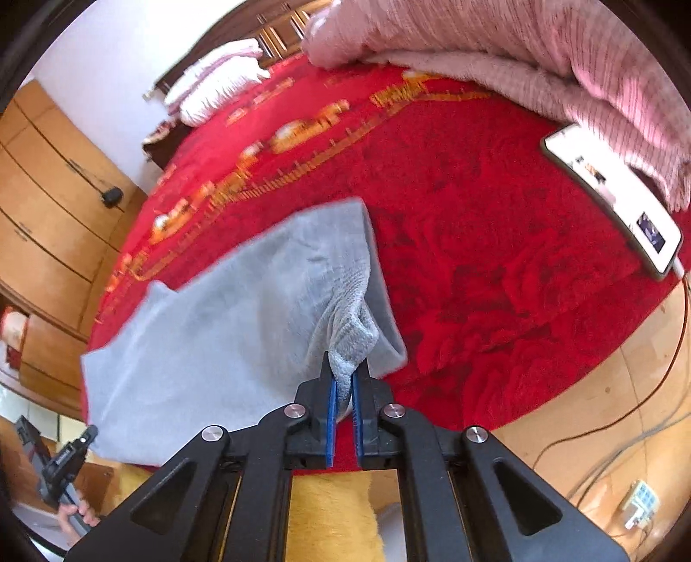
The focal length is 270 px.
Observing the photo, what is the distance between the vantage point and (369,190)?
22.5cm

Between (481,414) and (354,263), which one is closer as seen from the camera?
(481,414)

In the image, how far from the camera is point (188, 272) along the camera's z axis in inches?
11.69

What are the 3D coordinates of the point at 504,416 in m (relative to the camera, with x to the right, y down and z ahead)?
(0.094, 0.075, 0.126)

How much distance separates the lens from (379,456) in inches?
2.55

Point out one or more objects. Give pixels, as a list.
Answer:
- phone (613,199)

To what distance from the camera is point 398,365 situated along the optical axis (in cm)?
15.0

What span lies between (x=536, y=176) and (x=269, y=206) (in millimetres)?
269

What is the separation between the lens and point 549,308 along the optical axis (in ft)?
0.422

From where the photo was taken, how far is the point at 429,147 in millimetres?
222

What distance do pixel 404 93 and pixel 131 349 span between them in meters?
0.528

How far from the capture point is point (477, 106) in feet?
0.748

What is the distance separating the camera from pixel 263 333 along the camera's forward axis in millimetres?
184

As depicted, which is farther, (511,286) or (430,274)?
(430,274)

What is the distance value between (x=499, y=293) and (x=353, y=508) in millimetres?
188

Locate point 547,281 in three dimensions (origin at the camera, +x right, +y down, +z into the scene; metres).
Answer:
(0.128, -0.006, 0.134)

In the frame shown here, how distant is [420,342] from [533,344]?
0.072 m

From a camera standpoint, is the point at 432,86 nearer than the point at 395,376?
No
